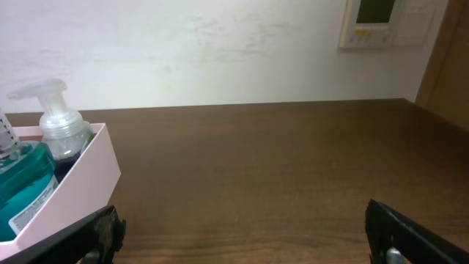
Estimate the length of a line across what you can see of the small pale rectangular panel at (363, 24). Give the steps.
Real size ≈ 14.0 cm
Edges: (343, 24), (399, 24)
Size in pixels = 399 − 343 = 56 px
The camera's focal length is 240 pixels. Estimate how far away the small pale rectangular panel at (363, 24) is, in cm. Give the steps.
Depth = focal length × real size ÷ size in pixels = 240 × 14.0 ÷ 56 = 60.0 cm
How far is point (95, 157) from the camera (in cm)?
29.7
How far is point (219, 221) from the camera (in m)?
0.299
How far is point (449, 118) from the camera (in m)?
0.588
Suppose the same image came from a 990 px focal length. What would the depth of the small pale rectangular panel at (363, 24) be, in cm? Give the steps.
Depth = focal length × real size ÷ size in pixels = 990 × 14.0 ÷ 56 = 247.5 cm
